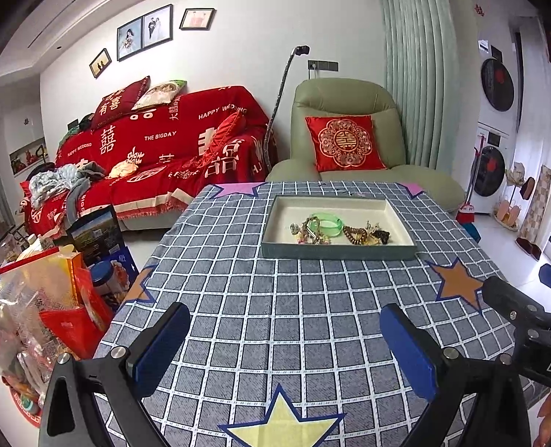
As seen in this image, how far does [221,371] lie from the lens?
227mm

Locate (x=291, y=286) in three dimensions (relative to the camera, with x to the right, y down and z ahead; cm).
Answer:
(2.5, 9.9, 34.7)

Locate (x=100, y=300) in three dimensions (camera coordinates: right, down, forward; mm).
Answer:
(-441, 182, 420)

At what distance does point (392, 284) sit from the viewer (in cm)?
32.8

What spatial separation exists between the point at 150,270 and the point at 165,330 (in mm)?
368

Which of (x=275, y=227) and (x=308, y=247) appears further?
(x=275, y=227)

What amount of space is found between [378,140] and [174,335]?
4.822ft

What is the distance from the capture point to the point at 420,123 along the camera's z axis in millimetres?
1150

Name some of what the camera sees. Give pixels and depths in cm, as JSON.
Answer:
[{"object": "yellow star", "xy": [281, 432], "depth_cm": 15.9}, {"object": "red cushion", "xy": [342, 142], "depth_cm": 118.2}, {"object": "checked cloth", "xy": [281, 300], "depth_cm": 32.4}, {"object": "sofa", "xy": [164, 149], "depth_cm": 160.6}, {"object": "green armchair", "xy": [340, 97], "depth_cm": 128.7}]

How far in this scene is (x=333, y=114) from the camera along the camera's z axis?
130.4cm

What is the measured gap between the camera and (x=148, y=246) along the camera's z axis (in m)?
1.355

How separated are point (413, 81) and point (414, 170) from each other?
2.256 feet

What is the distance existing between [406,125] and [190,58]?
187.0 centimetres

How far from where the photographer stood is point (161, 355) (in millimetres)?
72

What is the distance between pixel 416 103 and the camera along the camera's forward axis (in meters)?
1.140

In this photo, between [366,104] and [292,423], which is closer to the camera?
[292,423]

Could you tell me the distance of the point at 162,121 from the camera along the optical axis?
5.127 feet
